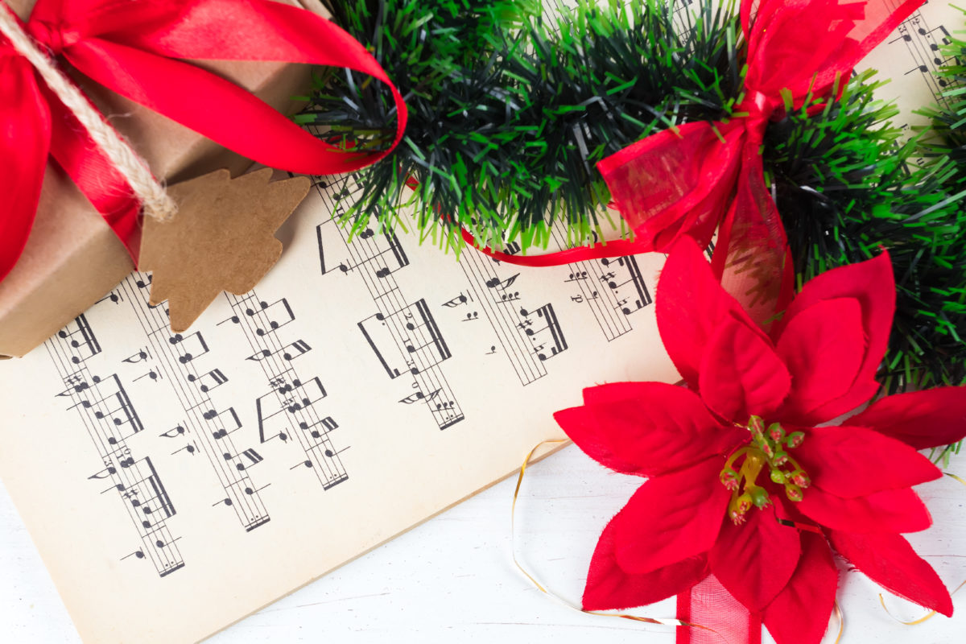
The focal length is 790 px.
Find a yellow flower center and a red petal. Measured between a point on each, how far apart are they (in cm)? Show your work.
Yellow flower center: pixel (758, 460), depth ≈ 21.0 cm
Red petal: pixel (646, 427), depth ≈ 20.8 cm
Difference across the image ≈ 3.2 cm
Depth difference = 21.0 - 20.8 = 0.2 cm
Total distance = sqrt(difference across the image^2 + depth difference^2) = sqrt(3.2^2 + 0.2^2) = 3.2 cm
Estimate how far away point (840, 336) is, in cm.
19.4
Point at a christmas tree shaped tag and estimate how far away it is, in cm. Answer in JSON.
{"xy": [217, 240], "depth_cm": 21.9}
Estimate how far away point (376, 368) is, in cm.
24.3
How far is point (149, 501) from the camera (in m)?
0.245
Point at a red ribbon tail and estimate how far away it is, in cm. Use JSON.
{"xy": [753, 247], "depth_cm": 20.6}
